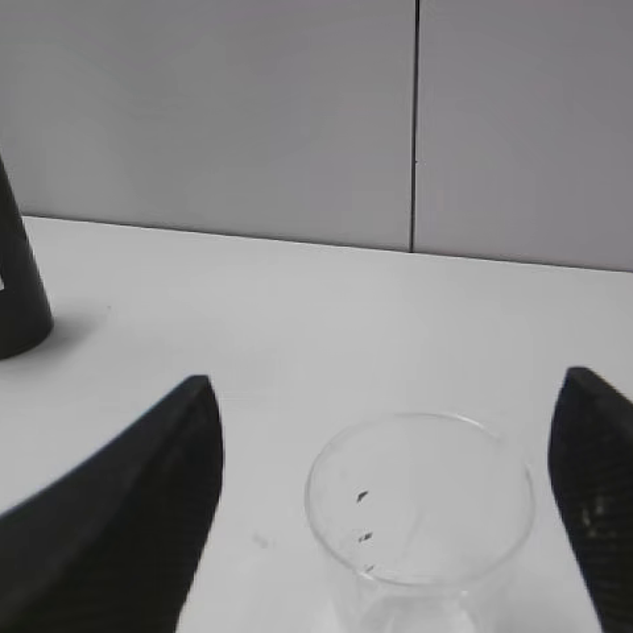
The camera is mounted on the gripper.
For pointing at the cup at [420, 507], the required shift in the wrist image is down.
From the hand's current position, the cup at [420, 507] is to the right.
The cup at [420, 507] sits 306 mm from the camera.
